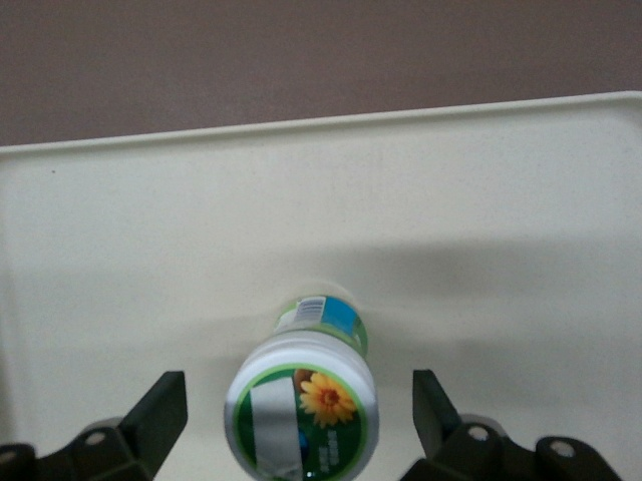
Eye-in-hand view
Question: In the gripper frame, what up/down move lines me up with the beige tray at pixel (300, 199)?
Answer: 6.8 cm up.

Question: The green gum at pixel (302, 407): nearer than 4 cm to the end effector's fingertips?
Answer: Yes.

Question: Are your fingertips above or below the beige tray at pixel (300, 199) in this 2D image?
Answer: Below.

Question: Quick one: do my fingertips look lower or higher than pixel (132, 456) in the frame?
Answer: Higher.

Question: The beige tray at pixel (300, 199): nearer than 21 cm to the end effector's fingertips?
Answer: Yes.

